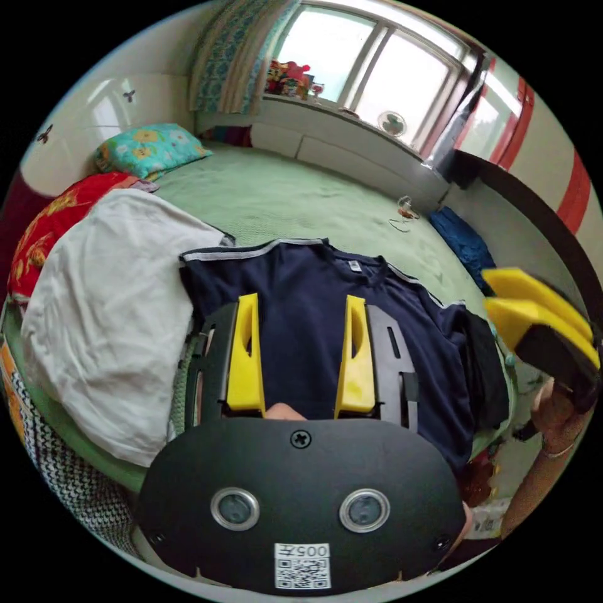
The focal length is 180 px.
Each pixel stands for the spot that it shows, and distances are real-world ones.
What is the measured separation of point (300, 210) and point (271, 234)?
0.199 m

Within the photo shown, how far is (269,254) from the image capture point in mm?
354

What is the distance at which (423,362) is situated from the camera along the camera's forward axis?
33.1cm

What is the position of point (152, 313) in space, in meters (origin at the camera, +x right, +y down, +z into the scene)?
(-0.200, 0.010, 0.181)

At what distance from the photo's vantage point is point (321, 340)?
0.292m

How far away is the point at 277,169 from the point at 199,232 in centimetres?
79.7

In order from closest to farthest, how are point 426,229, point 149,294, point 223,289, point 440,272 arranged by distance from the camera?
1. point 149,294
2. point 223,289
3. point 440,272
4. point 426,229

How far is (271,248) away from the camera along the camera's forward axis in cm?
35.9

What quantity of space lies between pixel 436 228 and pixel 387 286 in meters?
1.276

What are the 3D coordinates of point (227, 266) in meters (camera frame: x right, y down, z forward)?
(-0.131, -0.067, 0.282)

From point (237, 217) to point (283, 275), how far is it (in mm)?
240

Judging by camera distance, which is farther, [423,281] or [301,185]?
[301,185]

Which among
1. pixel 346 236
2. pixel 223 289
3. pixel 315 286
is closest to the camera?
pixel 223 289

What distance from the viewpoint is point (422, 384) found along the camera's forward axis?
30.2cm

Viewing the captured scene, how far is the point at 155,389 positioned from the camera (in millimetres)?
153

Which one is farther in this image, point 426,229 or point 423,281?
point 426,229

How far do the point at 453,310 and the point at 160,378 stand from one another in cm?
65.8

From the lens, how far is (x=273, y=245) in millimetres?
361

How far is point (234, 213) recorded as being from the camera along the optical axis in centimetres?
42.8

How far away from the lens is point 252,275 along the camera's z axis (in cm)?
31.3

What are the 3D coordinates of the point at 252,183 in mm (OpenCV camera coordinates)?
(-205, -490, 590)

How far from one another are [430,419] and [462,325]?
31.4cm

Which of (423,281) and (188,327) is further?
(423,281)
